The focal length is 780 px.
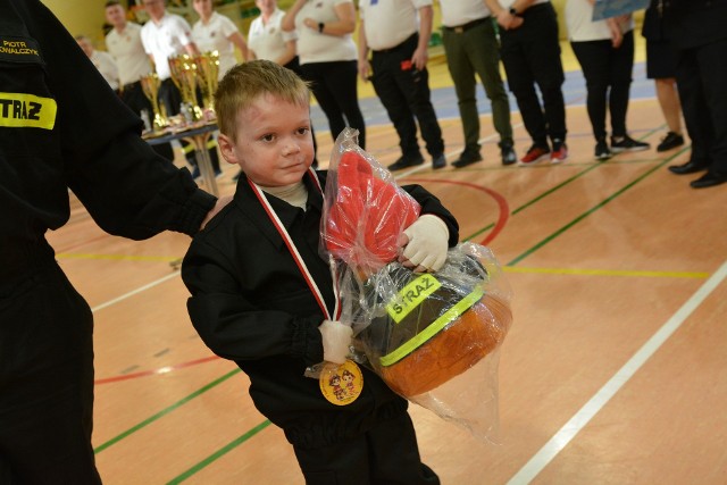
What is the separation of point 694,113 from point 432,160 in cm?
259

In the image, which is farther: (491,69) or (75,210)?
(75,210)

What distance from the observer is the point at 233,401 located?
3.10 meters

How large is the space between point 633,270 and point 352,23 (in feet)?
12.7

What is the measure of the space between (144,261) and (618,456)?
4.29 meters

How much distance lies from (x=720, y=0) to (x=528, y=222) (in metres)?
1.59

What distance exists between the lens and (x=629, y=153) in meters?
5.82

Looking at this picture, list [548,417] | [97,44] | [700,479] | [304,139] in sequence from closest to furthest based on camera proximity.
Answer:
[304,139] → [700,479] → [548,417] → [97,44]

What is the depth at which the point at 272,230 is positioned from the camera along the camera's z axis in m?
1.62

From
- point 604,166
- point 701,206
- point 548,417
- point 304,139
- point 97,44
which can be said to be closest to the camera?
point 304,139

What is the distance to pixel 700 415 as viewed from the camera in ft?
7.66

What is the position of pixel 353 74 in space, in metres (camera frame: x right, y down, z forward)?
(-0.08, -1.46, 6.78)

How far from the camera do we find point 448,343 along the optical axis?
59.3 inches

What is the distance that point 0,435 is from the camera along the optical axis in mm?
1378

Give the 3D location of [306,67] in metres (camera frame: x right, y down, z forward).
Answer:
(-0.50, -1.52, 6.79)

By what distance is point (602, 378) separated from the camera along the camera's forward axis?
2670 mm

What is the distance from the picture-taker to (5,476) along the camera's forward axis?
54.6 inches

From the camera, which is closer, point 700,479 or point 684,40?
point 700,479

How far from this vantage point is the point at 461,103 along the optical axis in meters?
6.48

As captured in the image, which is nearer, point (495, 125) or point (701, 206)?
point (701, 206)

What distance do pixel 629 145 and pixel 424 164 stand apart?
6.30ft

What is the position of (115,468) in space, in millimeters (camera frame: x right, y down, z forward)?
(-879, 801, 2762)

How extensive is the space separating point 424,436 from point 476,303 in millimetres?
1149
